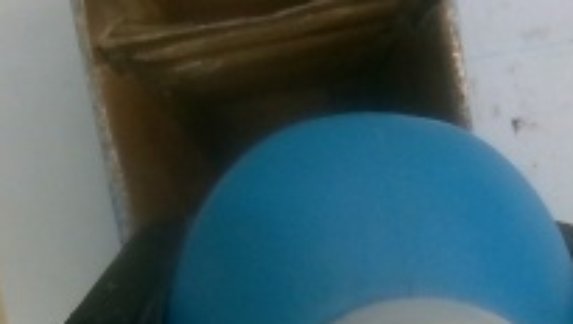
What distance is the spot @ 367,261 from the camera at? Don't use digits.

Eight centimetres

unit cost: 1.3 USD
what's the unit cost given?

1.3 USD

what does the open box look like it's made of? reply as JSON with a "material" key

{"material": "cardboard"}

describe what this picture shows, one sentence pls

A close-up of a smooth, rounded blue object with a pale part at the bottom edge of the frame, in front of an open brown box.

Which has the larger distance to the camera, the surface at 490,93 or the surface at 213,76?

The surface at 490,93

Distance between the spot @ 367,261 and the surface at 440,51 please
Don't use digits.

Eleven centimetres

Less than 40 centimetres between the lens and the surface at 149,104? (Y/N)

Y

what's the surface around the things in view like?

It's a pale, whitish surface with a few dark marks on it.

